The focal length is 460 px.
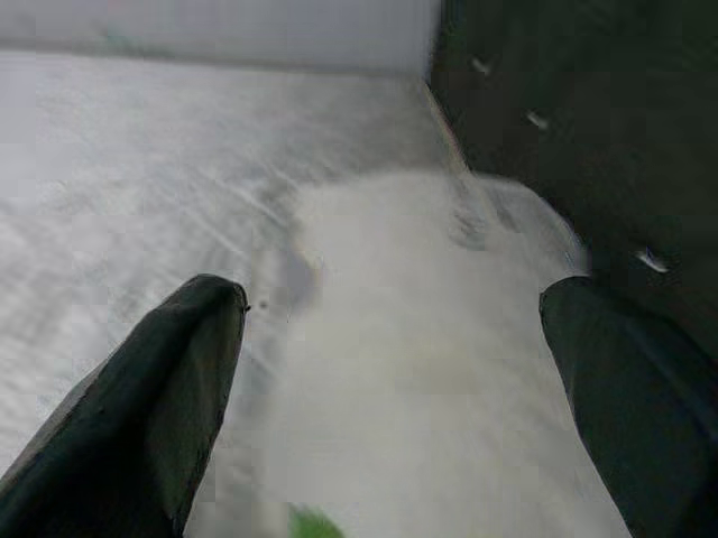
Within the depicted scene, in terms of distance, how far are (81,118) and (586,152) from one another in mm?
913

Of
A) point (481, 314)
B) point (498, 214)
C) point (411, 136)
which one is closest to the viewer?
point (481, 314)

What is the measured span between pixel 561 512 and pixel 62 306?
54.5 cm

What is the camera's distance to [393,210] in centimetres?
45.9

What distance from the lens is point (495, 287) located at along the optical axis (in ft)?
1.166

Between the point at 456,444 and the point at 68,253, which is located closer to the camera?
the point at 456,444

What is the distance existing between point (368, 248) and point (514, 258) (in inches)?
4.96

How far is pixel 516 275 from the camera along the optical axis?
37.0cm

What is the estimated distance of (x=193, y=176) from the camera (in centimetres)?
77.8

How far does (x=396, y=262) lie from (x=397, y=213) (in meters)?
0.081

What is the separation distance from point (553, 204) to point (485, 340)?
1.026ft

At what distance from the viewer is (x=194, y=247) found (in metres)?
0.638

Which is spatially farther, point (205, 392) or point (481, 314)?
point (481, 314)

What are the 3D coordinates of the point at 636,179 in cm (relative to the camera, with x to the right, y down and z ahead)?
(25.1, -7.8, 41.8)

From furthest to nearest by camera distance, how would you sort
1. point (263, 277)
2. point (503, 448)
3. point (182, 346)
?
point (263, 277), point (503, 448), point (182, 346)

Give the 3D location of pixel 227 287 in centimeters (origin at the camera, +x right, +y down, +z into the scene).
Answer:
(-2.7, 0.4, 9.5)

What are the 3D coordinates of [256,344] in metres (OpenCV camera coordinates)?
(-0.116, 0.089, 0.517)

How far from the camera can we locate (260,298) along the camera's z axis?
572 millimetres

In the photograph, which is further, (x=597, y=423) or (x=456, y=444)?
(x=456, y=444)

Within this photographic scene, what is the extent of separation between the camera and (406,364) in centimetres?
30.9

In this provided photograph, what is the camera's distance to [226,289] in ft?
0.309

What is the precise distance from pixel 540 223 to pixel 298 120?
660mm

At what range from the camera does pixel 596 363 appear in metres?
0.084
